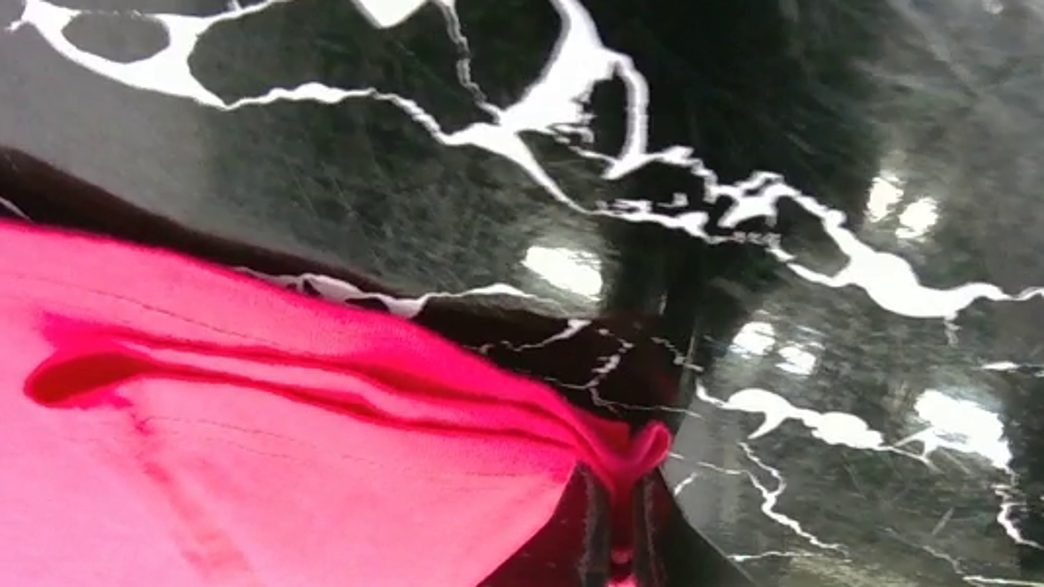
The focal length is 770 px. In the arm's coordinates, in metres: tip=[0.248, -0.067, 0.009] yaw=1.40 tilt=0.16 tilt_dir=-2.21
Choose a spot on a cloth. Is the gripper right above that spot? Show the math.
Cloth: pixel (229, 441)
Going straight down, the gripper lands at: (623, 466)
Gap right in the picture ≈ -0.080 m
Gap up in the picture ≈ 0.003 m
Picture right, in the arm's axes = (cos(yaw), sin(yaw)) = (cos(1.40), sin(1.40)) = (0.170, 0.985)
Picture up, in the arm's axes = (-sin(yaw), cos(yaw)) = (-0.985, 0.170)
Move = gap right × picture right + gap up × picture up = -0.080 × (0.170, 0.985) + 0.003 × (-0.985, 0.170) = (-0.017, -0.078) m
Goal = tip + move = (0.248, -0.067) + (-0.017, -0.078) = (0.231, -0.145) m
Distance to move = √((-0.017)² + (-0.078)²) = 0.080 m
Lined up (within 0.02 m)? 0.080 ≥ 0.02, so no
